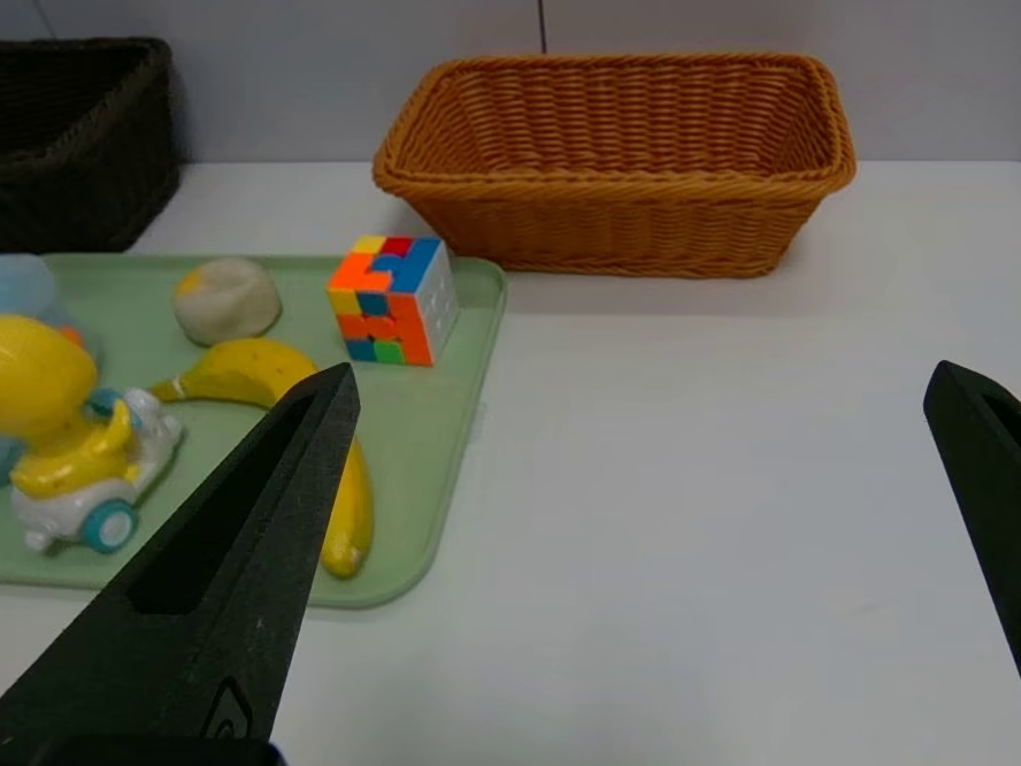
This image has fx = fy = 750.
**Which one is more distant from the lens: the brown basket at (540, 130) or the banana at (250, 369)?**
the brown basket

**How far apart are the banana at (250, 369) and the colour cube at (392, 291) in real space, point to point? Report lengths in centimetres. Roughly is fine. Spell it out.**
nine centimetres

**Determine the physical width of the colour cube. Report lengths in centimetres. Roughly is fine. Spell it out.**
eight centimetres

**please estimate depth for the tray
Report lengths in centimetres. Roughly is fine. Spell it out.**
forty-three centimetres

**Measure the brown basket at (540, 130) for me, longest side. Report lengths in centimetres. Roughly is fine. Spell it out.**
twenty-nine centimetres

**how far apart the tray at (417, 400) and the brown basket at (540, 130)
Report lengths in centimetres. Roughly is fine. Spell it out.**
twenty-seven centimetres

